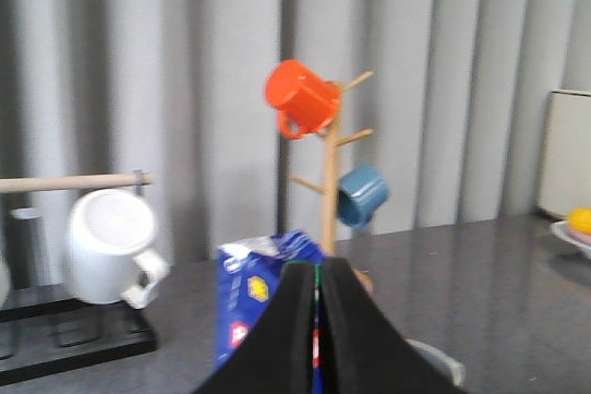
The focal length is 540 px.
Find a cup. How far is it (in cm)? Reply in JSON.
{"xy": [112, 224], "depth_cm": 48.9}
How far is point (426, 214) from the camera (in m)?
1.037
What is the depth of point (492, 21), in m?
0.993
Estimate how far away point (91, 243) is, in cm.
47.6
